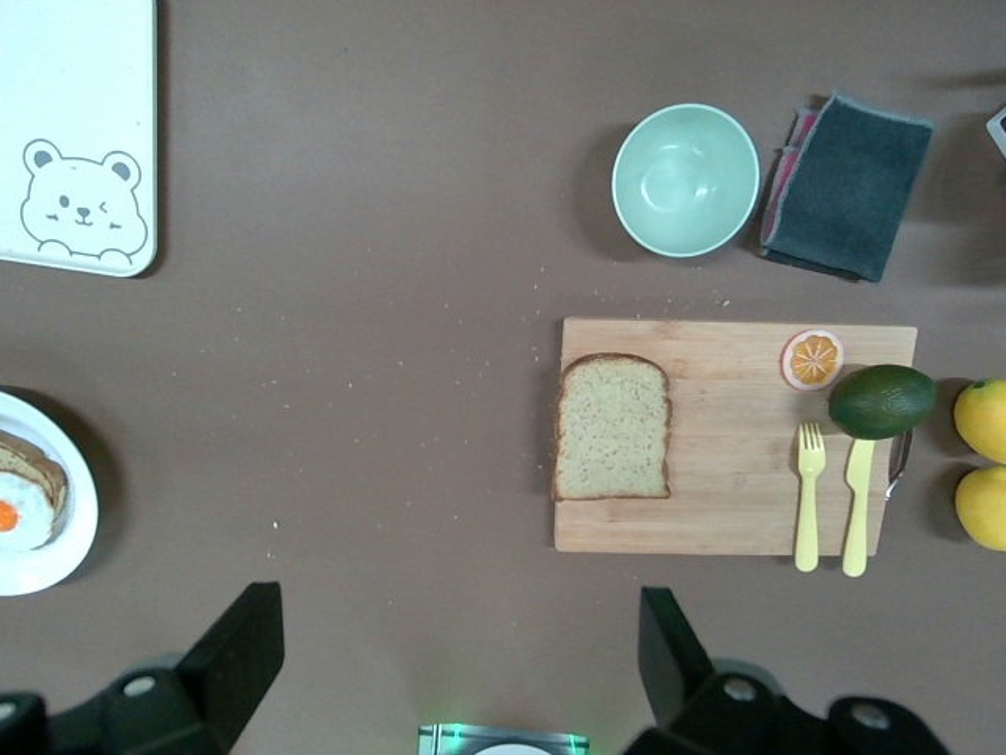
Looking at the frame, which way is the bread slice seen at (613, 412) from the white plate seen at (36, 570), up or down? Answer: up
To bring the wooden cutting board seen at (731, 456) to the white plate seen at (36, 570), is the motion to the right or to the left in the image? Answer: left
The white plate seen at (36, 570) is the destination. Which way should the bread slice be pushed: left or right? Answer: left
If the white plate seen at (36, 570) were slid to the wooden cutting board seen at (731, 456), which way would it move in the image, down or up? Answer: up
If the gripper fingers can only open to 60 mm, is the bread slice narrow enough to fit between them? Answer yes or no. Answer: no
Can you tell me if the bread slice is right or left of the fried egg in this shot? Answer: right
